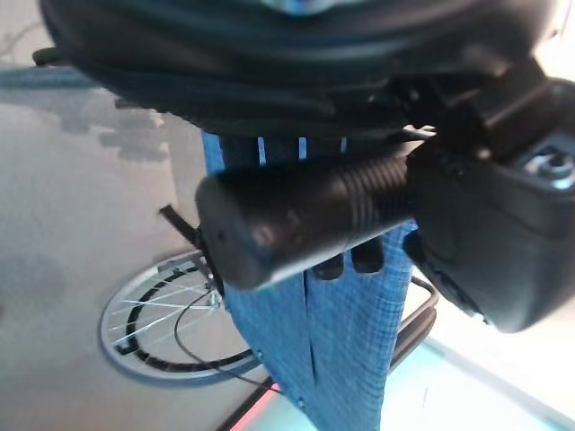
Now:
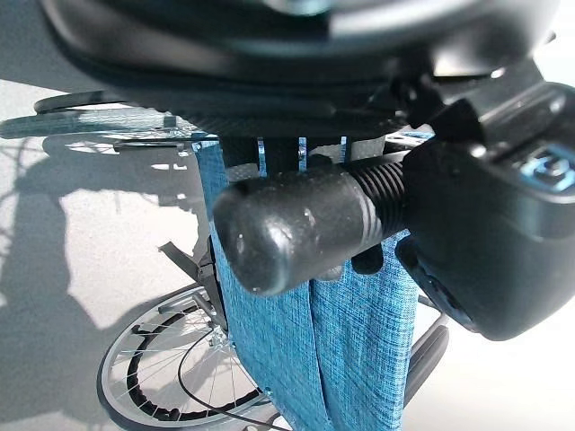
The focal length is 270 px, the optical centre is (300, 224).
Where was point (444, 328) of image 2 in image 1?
[433, 308]
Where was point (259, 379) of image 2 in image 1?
[251, 341]
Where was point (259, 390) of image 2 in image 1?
[251, 351]
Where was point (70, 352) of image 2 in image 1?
[72, 302]
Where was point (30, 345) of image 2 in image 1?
[33, 294]
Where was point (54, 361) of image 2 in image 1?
[56, 310]
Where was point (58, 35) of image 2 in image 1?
on the gripper
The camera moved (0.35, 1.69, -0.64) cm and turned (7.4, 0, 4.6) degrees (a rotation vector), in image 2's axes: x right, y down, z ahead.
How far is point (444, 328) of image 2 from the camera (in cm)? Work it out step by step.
In image 1: (433, 308)
Lens distortion: small
Corrected for the turn = (433, 308) rotated by (-7.4, 0, -4.6) degrees = (447, 336)
Disparity in y = 336 − 328 = 8 px, too small to triangulate
Estimated depth ≈ 61.1 cm
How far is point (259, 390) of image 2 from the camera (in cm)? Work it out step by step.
In image 1: (251, 351)
Lens distortion: small
Corrected for the turn = (251, 351) rotated by (-7.4, 0, -4.6) degrees = (260, 401)
Disparity in y = 401 − 390 = 11 px
Pixels from centre = 401 − 224 = 177 px
Depth = (focal length × move down − pixels from centre × move ahead) ÷ disparity = (270 × 1.69 − 177 × (-0.64)) ÷ 11 = (456.3 − (-113.28)) ÷ 11 = 569.58 ÷ 11 = 51.8 cm
